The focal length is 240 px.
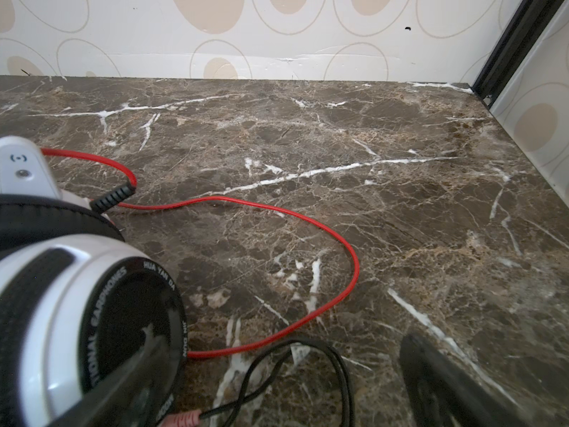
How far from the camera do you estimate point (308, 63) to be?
1.244ft

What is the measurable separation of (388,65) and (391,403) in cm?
41.0

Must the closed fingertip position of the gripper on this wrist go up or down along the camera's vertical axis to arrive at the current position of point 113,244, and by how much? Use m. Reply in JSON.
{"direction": "up", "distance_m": 0.036}

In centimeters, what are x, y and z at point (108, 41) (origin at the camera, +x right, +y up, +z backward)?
(-27.5, 25.2, -37.2)

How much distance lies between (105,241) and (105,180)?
0.169 metres

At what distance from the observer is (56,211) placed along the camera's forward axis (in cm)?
11.7

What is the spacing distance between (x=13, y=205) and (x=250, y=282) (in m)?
0.130

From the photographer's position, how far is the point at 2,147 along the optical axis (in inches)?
3.99

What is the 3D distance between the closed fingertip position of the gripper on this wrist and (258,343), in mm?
68

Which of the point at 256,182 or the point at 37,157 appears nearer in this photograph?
the point at 37,157

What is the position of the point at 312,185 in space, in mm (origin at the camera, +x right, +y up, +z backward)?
(27, 26, -233)

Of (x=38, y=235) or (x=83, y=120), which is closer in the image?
(x=38, y=235)

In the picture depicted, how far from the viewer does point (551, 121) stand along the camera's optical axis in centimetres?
29.3

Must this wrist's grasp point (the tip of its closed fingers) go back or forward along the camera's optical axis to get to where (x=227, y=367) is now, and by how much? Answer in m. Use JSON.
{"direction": "forward", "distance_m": 0.053}

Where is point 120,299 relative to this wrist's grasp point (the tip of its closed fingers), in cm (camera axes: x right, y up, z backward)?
(-6.5, 1.7, -0.1)

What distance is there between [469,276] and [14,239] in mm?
267

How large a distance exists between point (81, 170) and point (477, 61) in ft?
1.791

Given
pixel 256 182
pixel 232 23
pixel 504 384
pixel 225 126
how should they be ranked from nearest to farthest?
1. pixel 504 384
2. pixel 256 182
3. pixel 225 126
4. pixel 232 23

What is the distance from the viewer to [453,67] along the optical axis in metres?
0.370

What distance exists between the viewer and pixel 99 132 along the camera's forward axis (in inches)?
11.28

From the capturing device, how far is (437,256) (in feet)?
0.618

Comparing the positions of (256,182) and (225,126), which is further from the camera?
(225,126)

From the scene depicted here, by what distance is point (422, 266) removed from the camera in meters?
0.184

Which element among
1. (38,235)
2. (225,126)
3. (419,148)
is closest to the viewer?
(38,235)

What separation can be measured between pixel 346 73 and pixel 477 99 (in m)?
0.186

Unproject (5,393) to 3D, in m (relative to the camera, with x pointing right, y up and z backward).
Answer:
(-0.076, -0.046, -0.066)

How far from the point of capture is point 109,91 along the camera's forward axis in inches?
13.43
